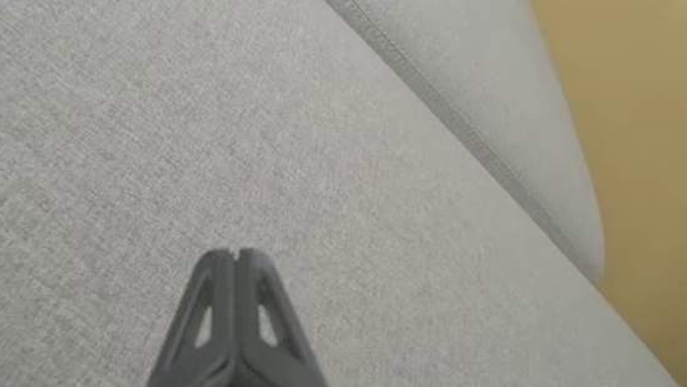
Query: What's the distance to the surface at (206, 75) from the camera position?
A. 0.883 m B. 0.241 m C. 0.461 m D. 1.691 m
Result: B
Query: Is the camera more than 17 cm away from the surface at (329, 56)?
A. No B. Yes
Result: B
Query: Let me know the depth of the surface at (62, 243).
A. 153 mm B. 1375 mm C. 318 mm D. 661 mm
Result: A
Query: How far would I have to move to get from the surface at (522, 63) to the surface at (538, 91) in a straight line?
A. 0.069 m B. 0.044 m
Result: B
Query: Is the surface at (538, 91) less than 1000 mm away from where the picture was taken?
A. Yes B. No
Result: A
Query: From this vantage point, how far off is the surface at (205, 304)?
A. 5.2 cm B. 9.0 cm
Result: B
